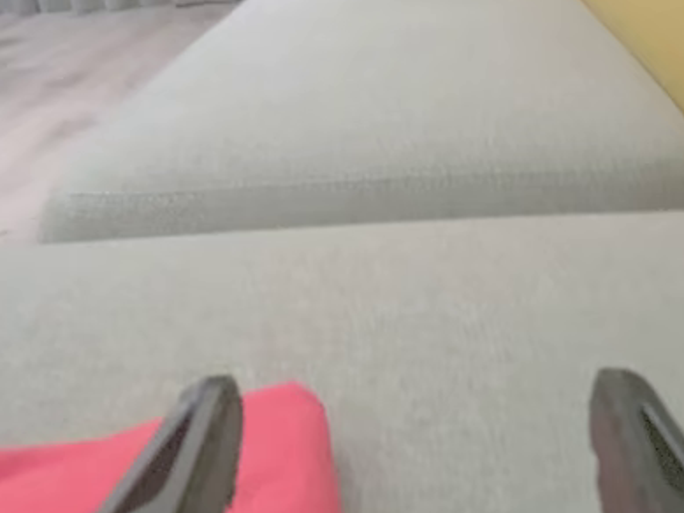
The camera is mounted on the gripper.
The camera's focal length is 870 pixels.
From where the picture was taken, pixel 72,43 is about 323.4 cm away.
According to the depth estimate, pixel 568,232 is 43.9 cm from the camera.
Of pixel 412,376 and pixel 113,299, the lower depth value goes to pixel 412,376.
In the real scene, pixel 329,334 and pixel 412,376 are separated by 4.8 cm, point to point.
